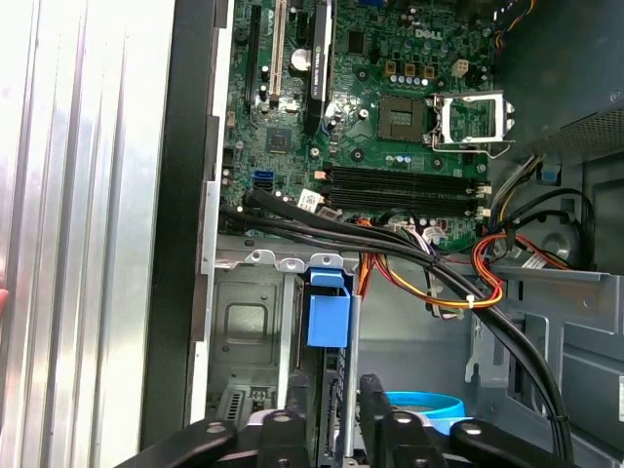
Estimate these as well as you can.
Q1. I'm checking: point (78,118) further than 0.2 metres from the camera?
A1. yes

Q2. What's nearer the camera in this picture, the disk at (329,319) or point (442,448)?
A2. point (442,448)

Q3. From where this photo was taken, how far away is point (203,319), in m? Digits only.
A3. 0.182

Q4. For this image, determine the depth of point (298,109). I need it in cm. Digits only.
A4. 34.2

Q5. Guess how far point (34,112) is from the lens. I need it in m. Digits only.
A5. 0.336

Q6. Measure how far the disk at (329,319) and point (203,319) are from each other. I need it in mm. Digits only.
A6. 62

